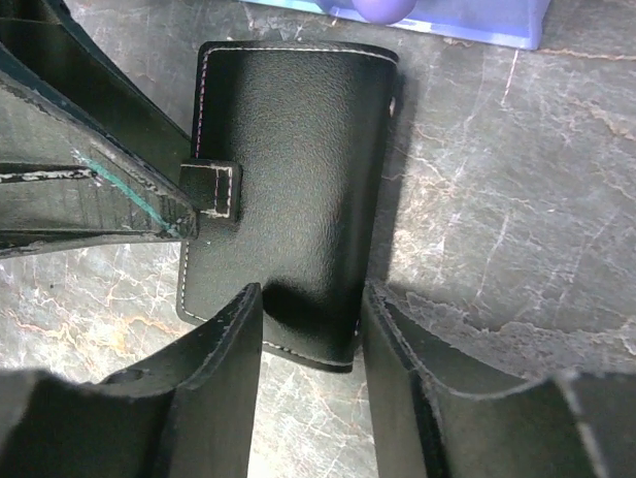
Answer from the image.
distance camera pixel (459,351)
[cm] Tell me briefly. About 8.9 centimetres.
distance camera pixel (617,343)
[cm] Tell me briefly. The camera is 11.9 centimetres from pixel (617,343).
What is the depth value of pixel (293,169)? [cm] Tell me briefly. 14.9 centimetres.
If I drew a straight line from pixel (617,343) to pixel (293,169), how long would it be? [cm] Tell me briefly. Close to 10.7 centimetres.
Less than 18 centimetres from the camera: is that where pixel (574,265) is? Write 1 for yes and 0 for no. 1
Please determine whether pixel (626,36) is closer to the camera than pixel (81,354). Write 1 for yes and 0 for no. 1
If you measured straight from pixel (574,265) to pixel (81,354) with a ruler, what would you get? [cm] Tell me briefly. 23.1 centimetres
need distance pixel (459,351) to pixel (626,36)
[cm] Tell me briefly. Close to 10.0 centimetres.
